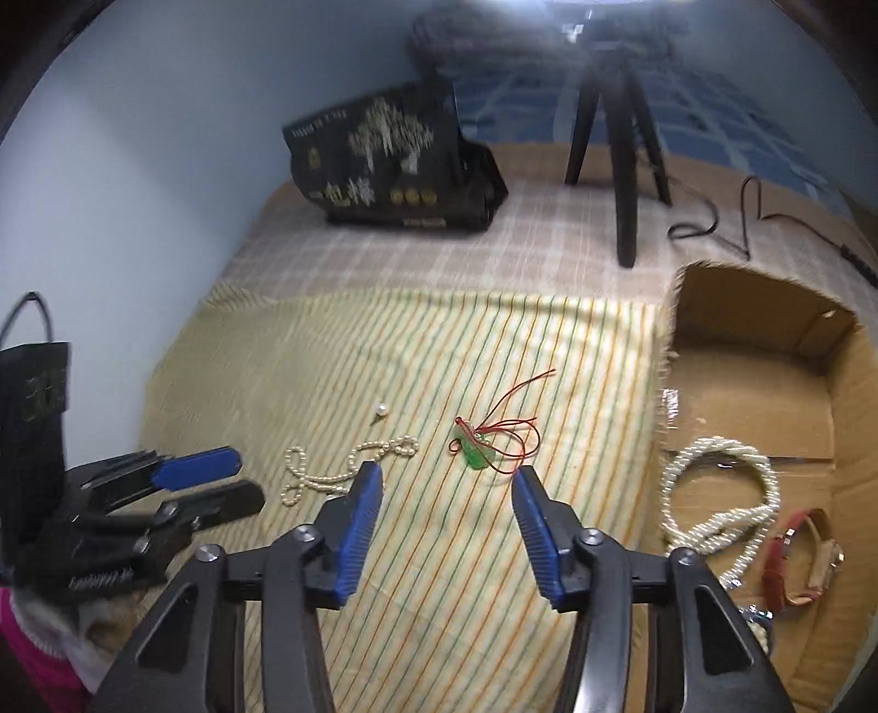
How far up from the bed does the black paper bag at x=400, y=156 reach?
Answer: I'd say 13.3cm.
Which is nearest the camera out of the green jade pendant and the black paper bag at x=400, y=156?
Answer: I'd say the green jade pendant.
